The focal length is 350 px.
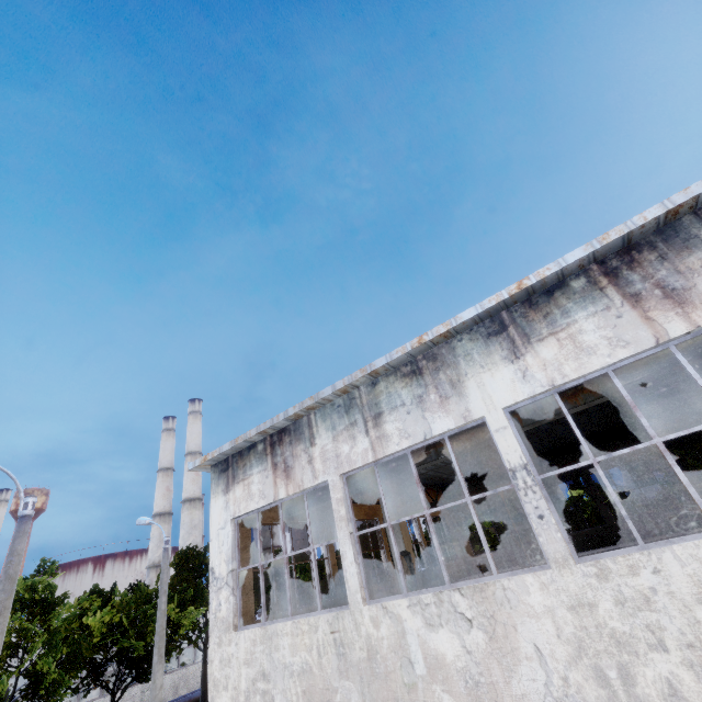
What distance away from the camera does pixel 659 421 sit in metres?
19.2

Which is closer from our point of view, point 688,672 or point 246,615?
point 688,672

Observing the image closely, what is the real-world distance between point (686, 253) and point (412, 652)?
836 cm

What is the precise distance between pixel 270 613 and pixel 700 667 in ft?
141

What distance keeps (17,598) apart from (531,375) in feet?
88.1

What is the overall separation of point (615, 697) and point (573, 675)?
0.49m

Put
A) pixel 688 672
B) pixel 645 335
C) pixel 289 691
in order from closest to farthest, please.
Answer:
1. pixel 688 672
2. pixel 645 335
3. pixel 289 691

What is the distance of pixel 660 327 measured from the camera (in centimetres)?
574

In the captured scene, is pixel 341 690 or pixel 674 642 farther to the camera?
pixel 341 690

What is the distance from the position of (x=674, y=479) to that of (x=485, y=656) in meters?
16.3

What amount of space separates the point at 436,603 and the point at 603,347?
546 centimetres

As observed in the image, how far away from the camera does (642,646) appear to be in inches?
186

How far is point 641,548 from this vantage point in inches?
202

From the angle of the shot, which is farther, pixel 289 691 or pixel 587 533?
pixel 587 533

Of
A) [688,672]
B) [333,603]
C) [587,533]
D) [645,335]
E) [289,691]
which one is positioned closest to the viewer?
[688,672]

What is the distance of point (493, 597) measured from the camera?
588cm

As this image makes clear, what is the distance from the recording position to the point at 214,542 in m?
10.3

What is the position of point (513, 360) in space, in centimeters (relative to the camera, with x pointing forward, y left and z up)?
(695, -322, -18)

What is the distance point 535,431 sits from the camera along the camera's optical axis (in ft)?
57.9

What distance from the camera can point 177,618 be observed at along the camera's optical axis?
20750 mm

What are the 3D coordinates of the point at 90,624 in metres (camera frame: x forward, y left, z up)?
(19.41, 14.40, -15.13)

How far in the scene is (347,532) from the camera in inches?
310

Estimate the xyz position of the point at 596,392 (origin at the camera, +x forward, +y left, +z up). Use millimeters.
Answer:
(8406, -5871, -985)
